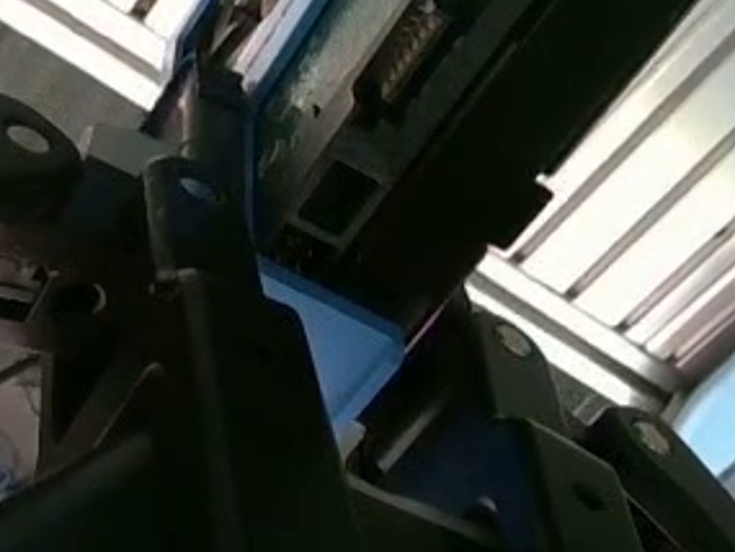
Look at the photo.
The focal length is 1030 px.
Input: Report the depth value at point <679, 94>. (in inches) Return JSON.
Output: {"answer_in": 20.6}
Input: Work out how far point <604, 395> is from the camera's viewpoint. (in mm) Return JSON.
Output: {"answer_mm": 623}
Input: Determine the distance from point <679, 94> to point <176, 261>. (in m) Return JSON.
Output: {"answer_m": 0.463}
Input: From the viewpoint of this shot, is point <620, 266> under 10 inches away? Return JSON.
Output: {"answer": false}
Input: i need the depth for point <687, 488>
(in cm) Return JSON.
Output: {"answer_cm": 11.9}
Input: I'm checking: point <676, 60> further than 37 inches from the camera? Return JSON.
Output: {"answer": false}
